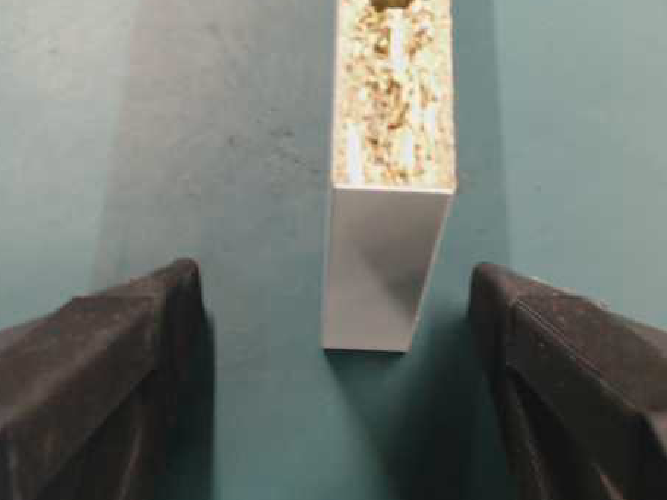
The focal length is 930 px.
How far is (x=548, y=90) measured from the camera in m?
0.18

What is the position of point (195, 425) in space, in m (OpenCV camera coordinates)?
(-0.022, 0.028, 0.149)

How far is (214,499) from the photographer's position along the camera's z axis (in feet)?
0.47

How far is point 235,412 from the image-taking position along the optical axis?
15.1cm

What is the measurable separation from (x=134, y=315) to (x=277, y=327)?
0.04m

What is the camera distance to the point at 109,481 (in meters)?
0.13

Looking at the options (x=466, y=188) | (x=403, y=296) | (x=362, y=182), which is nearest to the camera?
(x=362, y=182)

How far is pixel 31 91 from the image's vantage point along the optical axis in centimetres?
17.9

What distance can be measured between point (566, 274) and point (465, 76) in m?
0.05

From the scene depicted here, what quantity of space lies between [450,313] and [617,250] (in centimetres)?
3.3

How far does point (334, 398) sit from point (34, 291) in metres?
0.06

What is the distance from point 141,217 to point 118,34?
1.70 inches

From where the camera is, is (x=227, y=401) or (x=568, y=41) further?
(x=568, y=41)

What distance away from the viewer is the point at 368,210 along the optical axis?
0.11 meters

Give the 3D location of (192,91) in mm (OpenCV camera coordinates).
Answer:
(-27, -31, 181)

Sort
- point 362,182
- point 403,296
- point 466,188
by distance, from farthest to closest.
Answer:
1. point 466,188
2. point 403,296
3. point 362,182

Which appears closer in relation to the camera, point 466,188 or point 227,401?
point 227,401

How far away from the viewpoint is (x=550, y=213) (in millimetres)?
171

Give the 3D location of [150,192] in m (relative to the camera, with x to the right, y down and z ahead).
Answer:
(-0.033, -0.010, 0.170)

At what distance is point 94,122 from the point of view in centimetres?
17.6

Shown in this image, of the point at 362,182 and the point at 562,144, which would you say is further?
the point at 562,144

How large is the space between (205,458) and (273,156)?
0.06 metres

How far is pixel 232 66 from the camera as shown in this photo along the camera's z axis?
0.603 ft
